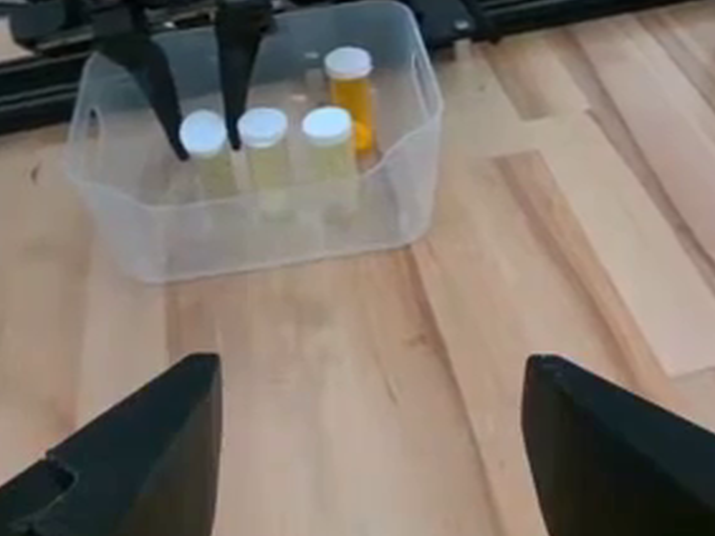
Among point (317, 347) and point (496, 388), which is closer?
point (496, 388)

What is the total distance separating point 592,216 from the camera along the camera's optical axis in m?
0.460

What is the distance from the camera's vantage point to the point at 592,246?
0.443 meters

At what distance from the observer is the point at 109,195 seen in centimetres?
40.3

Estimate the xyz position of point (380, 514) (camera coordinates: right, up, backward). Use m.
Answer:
(0.009, -0.103, -0.348)

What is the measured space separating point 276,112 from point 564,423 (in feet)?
1.209

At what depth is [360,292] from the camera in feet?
1.432

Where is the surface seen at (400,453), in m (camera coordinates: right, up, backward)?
(0.018, -0.082, -0.366)

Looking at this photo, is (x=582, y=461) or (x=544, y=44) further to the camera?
(x=544, y=44)

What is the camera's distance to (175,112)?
0.447 m

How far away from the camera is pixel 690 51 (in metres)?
0.562

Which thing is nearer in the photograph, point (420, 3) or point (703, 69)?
point (703, 69)

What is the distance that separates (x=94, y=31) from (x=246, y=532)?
0.265 metres

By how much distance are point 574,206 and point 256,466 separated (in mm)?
230

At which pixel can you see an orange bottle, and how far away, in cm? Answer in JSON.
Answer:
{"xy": [349, 87], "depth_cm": 47.7}

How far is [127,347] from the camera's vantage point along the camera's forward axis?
0.424m

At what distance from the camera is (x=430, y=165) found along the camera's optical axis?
0.427 meters

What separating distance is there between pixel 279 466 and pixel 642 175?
0.268 metres
